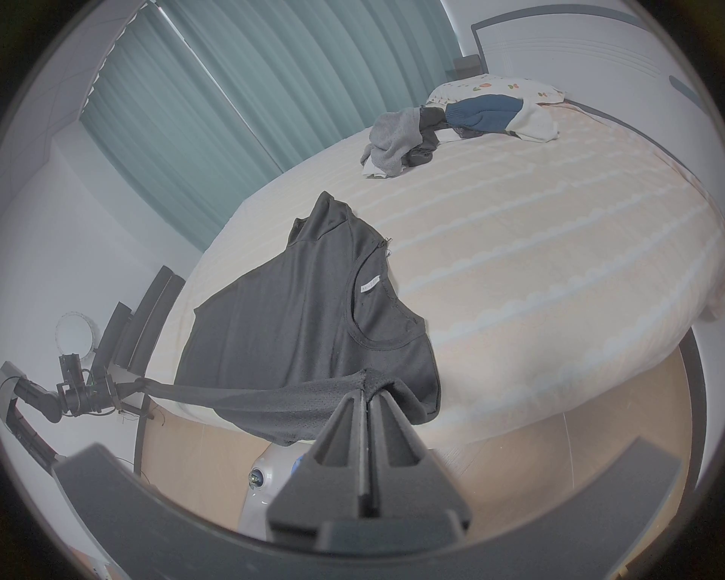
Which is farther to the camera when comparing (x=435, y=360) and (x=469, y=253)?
(x=469, y=253)

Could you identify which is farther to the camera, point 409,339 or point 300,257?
point 300,257

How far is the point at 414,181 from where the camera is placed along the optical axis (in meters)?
0.38

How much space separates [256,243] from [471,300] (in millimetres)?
619

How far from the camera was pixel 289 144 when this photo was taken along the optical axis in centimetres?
129.5

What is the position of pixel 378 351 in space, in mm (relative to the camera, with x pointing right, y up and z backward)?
(17, -63, -196)

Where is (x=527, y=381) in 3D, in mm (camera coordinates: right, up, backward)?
(146, -80, -131)

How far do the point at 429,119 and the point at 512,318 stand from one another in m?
0.55

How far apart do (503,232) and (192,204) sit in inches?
100.93

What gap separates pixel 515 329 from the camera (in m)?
0.16

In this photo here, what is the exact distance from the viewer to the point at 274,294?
0.35 metres

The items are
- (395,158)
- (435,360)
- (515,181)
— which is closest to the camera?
(435,360)

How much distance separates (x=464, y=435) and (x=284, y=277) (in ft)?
1.22

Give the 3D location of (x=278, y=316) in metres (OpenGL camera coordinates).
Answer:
(-0.140, -0.044, -0.310)

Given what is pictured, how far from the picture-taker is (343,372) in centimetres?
19.4

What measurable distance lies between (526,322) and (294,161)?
1834mm

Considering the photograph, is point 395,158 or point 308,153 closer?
point 395,158

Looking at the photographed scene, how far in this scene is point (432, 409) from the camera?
149mm

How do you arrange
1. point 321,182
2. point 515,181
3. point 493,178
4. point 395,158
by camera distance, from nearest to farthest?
point 515,181, point 493,178, point 395,158, point 321,182

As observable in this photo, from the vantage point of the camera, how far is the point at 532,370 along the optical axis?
0.433 feet

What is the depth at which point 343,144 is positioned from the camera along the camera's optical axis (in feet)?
3.11

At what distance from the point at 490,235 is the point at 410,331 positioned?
0.555 feet

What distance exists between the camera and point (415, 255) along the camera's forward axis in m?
0.26
